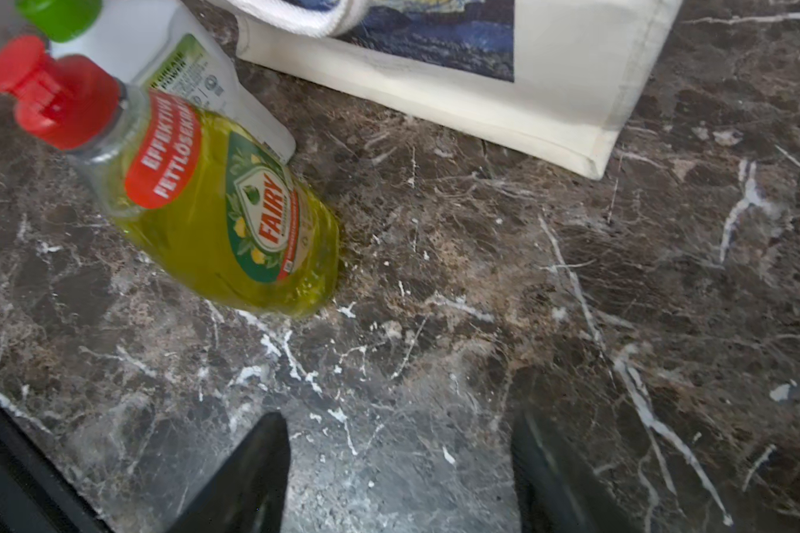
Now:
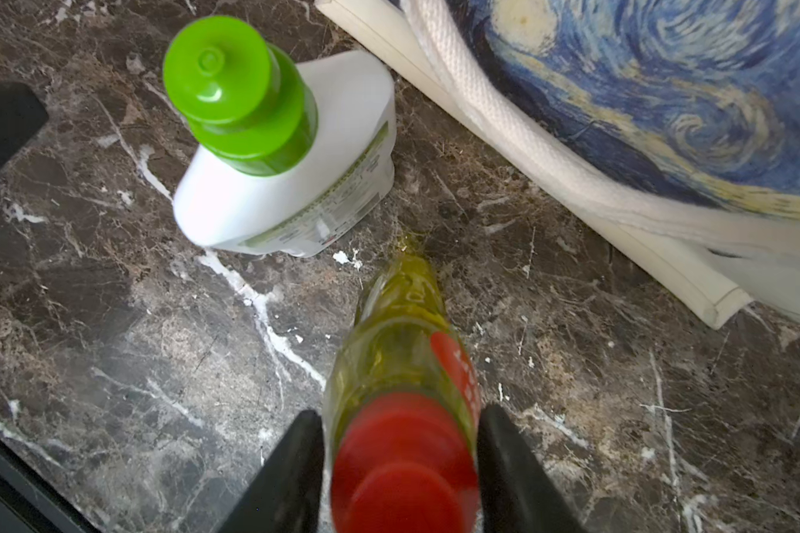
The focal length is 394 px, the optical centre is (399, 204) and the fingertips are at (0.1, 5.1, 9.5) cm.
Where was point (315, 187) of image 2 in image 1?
[124, 64]
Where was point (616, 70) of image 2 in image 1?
out of view
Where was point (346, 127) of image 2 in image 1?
[134, 20]
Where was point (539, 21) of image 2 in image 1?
out of view
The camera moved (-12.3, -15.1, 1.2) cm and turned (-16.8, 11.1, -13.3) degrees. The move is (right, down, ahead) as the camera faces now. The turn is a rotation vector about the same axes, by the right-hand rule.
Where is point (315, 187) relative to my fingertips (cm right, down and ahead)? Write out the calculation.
Same point in image 1: (124, 64)
Lens distortion: small
With the camera's turn undone = (124, 64) rotated by (16.8, -11.1, 13.3) degrees = (-18, -238)
Shift in y = -238 - 187 = -425 px
Pixels from centre = -238 - 204 = -442 px
Depth = (focal length * move down - pixels from centre * move ahead) / shift = (394 * (-15.1) - (-442) * 1.2) / (-425) = (-5949.4 - (-530.4)) / (-425) = -5419 / (-425) = 12.8 cm
Right of the camera = (x - centre x) * depth / focal length = (315 - 399) * 12.8 / 394 = -2.7 cm
Down from the camera = (y - centre y) * depth / focal length = (187 - 204) * 12.8 / 394 = -0.6 cm
Offset = (right, down, depth) - fingertips = (-2.7, -0.6, 12.8) - (0.1, 5.1, 9.5) = (-2.8, -5.7, 3.3) cm
Between the fingers? no
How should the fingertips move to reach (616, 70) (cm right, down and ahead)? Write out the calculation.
Same point in image 1: out of view, so can't triangulate
Depth by eye ~ 14.9 cm
Right of the camera ~ 8.2 cm
Down from the camera ~ -4.7 cm
Offset = (right, down, depth) - fingertips = (8.2, -4.7, 14.9) - (0.1, 5.1, 9.5) = (8.1, -9.8, 5.4) cm
Between the fingers? no
